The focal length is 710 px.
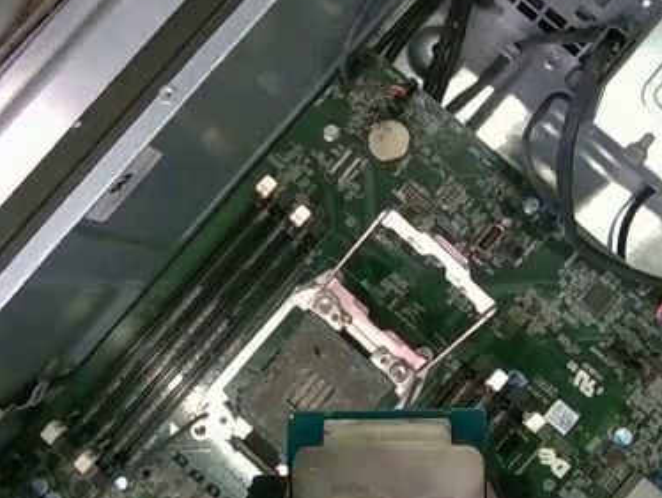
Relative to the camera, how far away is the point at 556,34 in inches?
12.99

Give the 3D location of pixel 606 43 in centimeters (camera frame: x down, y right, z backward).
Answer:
(-8.2, 10.9, -27.4)

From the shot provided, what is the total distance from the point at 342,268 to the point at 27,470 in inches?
6.92

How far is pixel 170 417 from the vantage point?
33.1cm

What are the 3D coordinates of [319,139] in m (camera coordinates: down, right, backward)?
(-0.053, -0.005, -0.336)

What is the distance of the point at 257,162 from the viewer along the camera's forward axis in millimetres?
335

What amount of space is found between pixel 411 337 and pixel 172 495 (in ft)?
0.436

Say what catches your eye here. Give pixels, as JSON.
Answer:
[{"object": "cpu cover", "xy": [439, 259]}]

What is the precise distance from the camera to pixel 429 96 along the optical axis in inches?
13.17

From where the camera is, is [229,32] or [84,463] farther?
[84,463]

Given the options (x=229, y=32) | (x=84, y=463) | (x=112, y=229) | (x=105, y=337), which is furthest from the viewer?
(x=105, y=337)

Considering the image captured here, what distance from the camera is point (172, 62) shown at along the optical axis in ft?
0.618

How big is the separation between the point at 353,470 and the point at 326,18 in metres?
0.169

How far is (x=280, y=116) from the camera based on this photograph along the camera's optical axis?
1.044 feet

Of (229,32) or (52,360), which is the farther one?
(52,360)

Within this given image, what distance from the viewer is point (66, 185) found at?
0.616 ft

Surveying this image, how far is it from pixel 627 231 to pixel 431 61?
0.126 m

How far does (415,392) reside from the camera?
0.324 meters
